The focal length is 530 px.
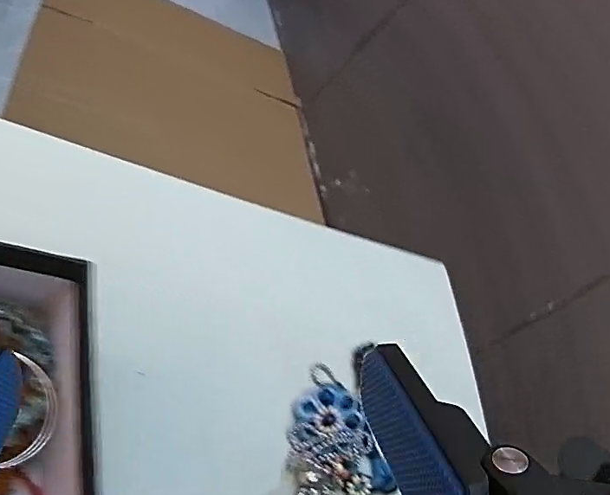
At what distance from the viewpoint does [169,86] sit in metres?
1.032

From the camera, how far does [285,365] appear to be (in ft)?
0.955

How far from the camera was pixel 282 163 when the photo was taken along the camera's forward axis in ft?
3.723

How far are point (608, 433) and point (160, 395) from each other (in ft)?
1.995

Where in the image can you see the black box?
[46,264]

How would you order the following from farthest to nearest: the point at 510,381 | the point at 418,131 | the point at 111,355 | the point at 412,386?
1. the point at 418,131
2. the point at 510,381
3. the point at 111,355
4. the point at 412,386

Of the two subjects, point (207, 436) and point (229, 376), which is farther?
point (229, 376)

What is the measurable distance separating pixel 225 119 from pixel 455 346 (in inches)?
32.14

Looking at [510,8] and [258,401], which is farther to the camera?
[510,8]

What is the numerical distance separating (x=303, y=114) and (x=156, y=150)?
0.457 meters

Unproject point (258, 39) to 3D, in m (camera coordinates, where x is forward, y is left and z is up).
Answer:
(1.370, 0.111, 0.563)

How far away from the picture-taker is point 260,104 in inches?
47.49

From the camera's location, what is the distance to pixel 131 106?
3.061ft

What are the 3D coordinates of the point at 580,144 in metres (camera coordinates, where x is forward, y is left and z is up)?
(0.706, -0.414, 0.140)

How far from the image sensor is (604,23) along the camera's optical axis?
68.6 cm

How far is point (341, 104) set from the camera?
1159 mm

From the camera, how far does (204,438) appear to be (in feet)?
0.777

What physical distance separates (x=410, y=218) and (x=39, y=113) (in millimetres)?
666
